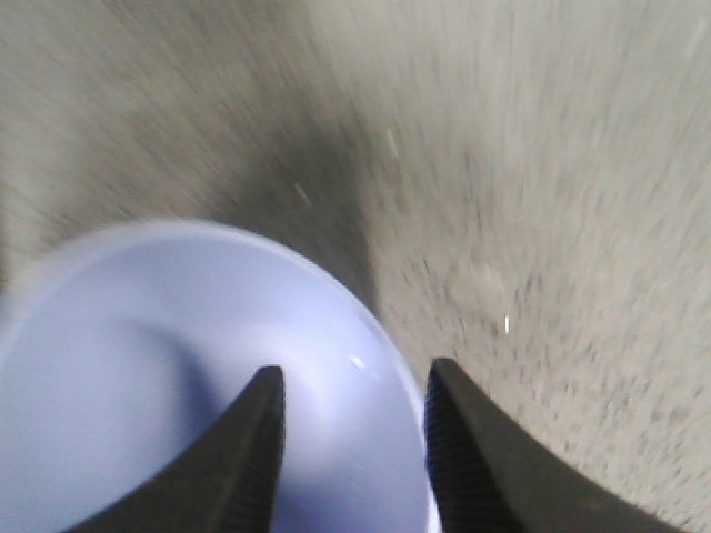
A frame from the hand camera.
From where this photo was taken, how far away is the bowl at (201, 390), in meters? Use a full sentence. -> The z-distance from the camera to the bowl at (201, 390) is 0.233 meters.
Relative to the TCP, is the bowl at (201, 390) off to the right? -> no
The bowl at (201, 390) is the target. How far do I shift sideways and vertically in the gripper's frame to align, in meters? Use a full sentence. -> Aligning the claw with the bowl at (201, 390) in the gripper frame takes 0.067 meters to the left and 0.065 meters down.
